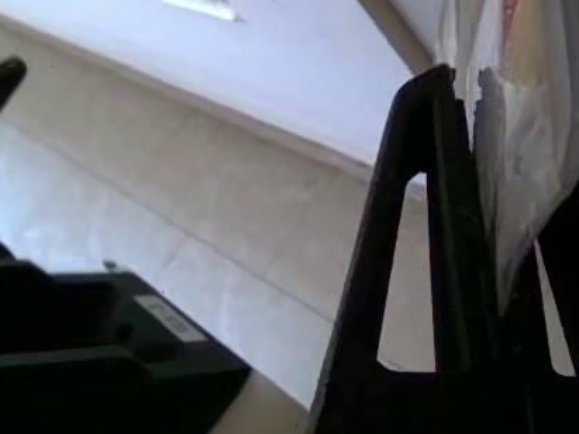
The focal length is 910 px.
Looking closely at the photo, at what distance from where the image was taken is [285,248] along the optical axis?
6.828ft

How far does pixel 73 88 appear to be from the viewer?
2.963 metres

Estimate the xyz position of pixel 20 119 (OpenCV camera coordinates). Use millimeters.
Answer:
(-855, -321, 3028)

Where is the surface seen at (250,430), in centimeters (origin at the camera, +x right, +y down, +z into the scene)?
(-1.2, 7.0, 31.4)

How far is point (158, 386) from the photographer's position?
301mm

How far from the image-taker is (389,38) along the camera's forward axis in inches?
49.06

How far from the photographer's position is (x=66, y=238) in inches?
100.90

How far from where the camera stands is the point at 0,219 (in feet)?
9.058

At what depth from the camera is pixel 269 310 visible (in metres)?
2.010

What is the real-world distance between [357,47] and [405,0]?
0.567 feet

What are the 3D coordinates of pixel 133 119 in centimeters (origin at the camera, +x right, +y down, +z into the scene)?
(-44.4, -28.8, 269.5)

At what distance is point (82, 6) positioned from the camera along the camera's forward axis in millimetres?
2369

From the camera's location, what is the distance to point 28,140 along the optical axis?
9.709 feet
